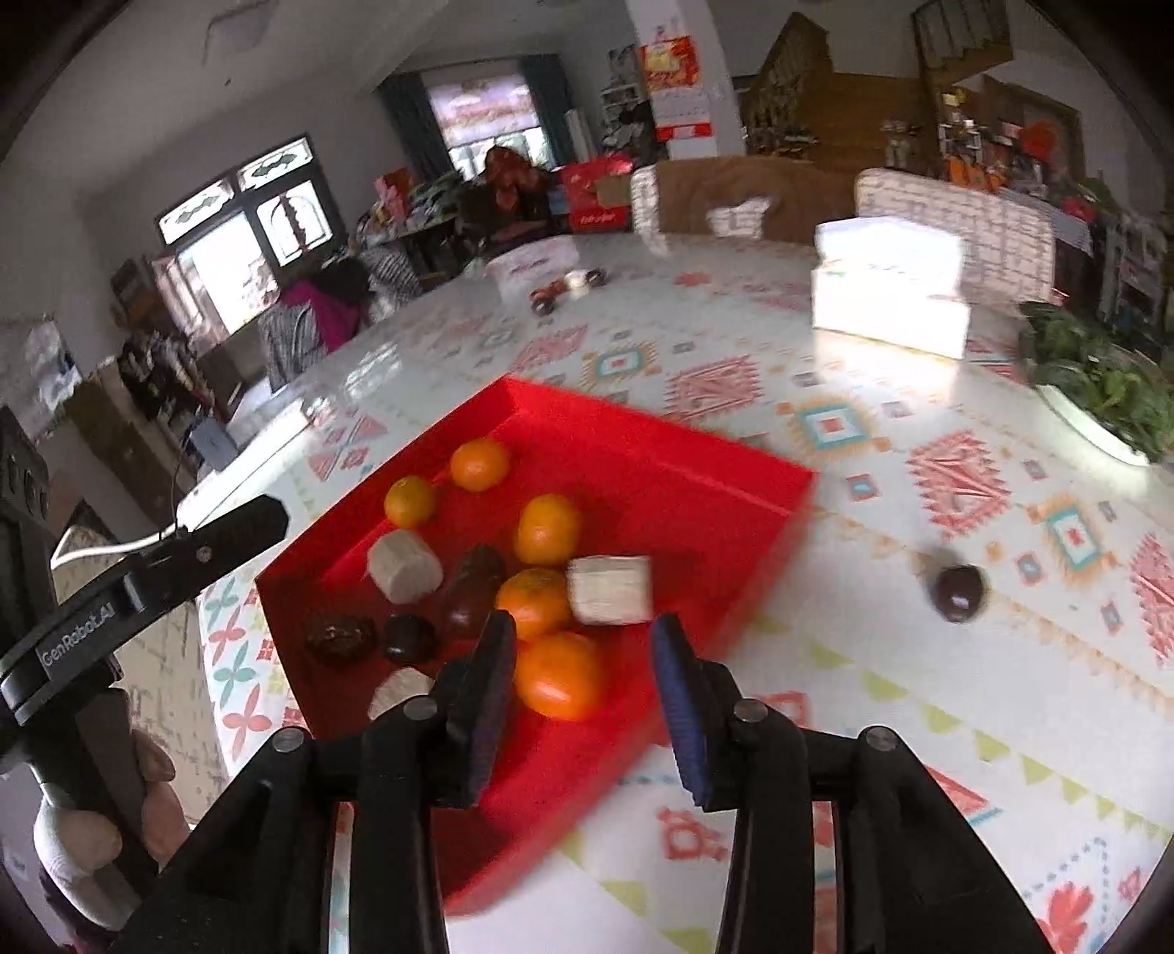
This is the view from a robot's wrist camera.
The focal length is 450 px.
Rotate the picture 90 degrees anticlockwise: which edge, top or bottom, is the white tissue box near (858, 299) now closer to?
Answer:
top
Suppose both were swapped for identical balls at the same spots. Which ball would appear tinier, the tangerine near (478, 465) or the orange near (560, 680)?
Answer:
the tangerine
